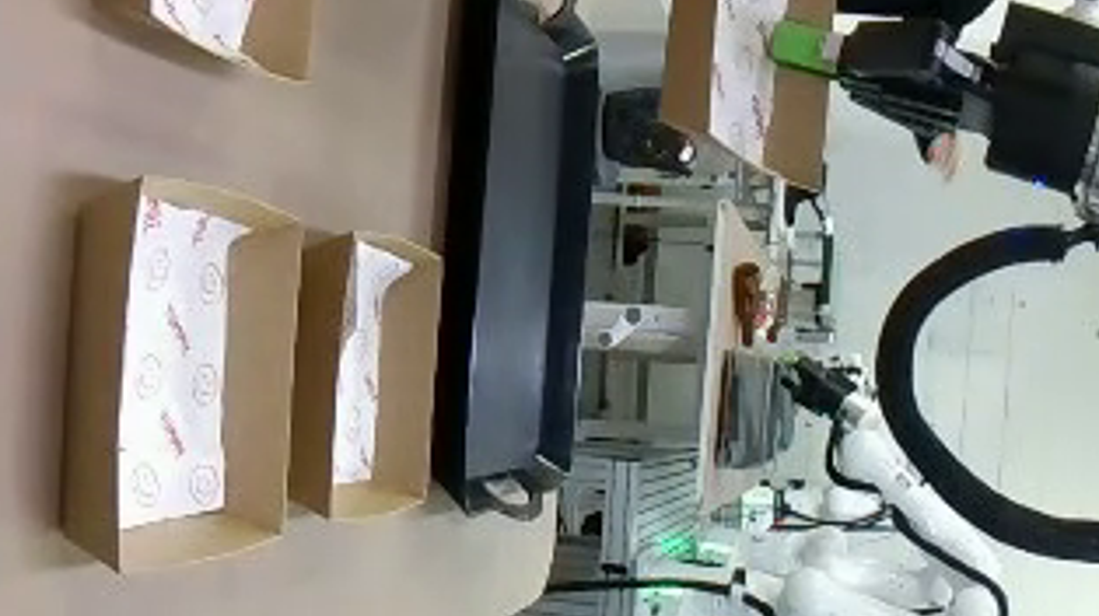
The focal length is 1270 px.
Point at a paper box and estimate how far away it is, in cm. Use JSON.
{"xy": [337, 341], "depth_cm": 60.1}
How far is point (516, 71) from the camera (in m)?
0.904
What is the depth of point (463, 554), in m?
0.893
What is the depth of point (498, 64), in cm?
79.9
